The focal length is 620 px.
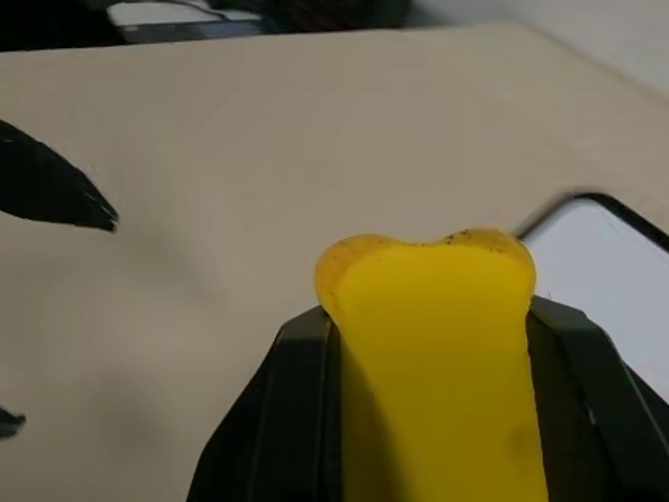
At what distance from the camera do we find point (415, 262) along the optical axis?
8.9cm

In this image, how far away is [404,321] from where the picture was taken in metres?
0.09

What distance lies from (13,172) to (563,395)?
15.1cm

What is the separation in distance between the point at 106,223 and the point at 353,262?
11.2 cm

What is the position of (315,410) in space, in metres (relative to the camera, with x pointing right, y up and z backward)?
(-0.002, -0.018, -0.070)

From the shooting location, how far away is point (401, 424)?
83 mm

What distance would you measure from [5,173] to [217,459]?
0.13 m

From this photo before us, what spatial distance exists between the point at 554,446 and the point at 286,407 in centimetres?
3.5

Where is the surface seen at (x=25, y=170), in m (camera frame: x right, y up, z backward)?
(-0.082, 0.021, -0.168)

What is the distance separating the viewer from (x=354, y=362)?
0.277ft

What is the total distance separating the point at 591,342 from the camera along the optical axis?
8.0 cm

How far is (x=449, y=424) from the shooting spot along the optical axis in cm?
8.3

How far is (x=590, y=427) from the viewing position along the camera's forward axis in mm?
66

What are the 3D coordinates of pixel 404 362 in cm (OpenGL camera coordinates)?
(1.0, -1.5, -8.5)

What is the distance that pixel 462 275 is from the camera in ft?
0.29

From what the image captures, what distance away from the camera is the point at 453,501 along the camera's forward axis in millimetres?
81

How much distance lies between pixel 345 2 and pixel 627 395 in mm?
834
